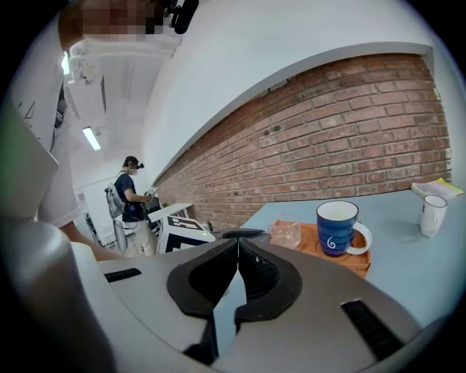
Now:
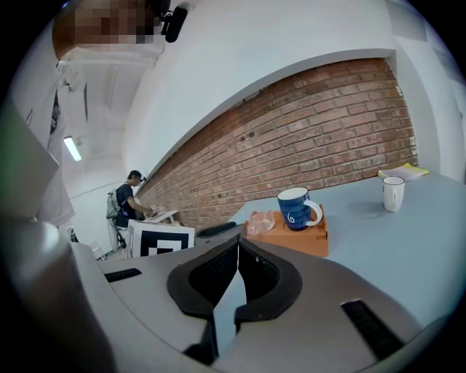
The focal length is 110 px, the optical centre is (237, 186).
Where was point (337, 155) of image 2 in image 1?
[372, 160]
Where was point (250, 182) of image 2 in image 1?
[272, 182]
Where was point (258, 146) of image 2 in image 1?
[283, 142]
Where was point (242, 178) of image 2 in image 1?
[263, 177]
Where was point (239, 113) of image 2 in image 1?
[264, 104]
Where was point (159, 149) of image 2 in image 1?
[176, 141]
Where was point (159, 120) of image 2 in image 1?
[176, 111]
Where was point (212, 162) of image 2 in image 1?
[230, 157]
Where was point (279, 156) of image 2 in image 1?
[308, 155]
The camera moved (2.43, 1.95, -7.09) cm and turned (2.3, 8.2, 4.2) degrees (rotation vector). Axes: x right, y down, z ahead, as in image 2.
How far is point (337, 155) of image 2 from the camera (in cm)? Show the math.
In image 1: (372, 160)
Lens distortion: too large to triangulate
Estimated depth ≈ 46.0 cm
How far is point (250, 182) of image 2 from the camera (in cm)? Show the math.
In image 1: (272, 182)
Lens distortion: small
Corrected for the turn = (272, 182) rotated by (-2.3, -8.2, -4.2) degrees = (255, 185)
Shift in x = 255 − 250 = 5 px, too small to triangulate
Estimated depth ≈ 77.3 cm
